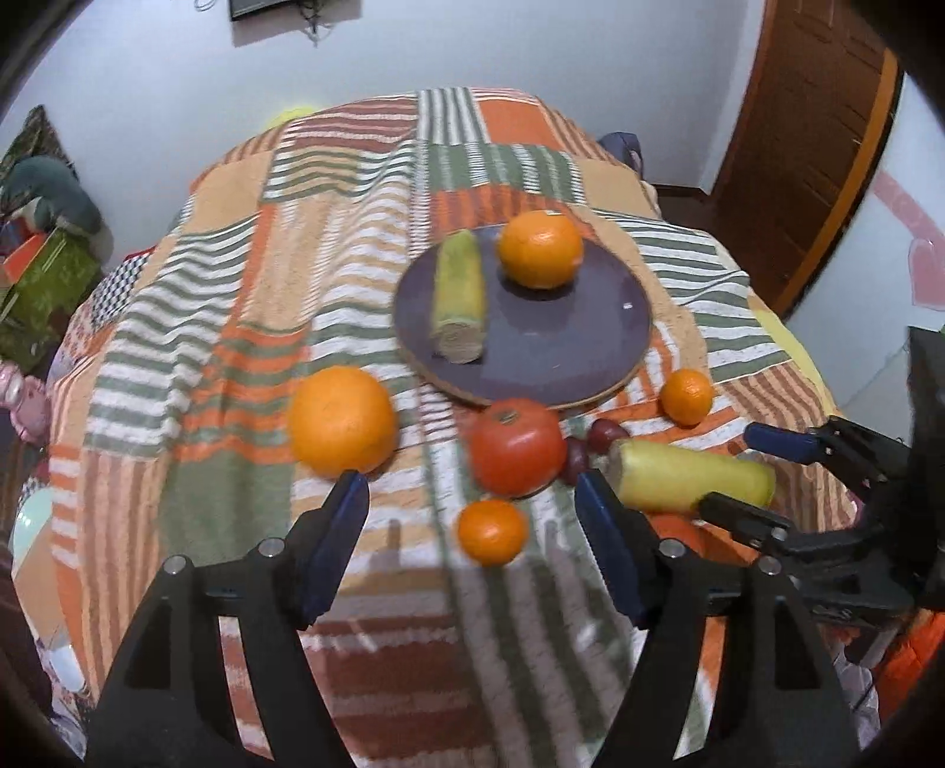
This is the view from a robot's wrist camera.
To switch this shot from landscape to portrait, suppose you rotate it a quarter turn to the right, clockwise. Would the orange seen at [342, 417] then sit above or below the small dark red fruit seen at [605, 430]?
above

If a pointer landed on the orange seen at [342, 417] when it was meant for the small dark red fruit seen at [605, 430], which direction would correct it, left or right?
right

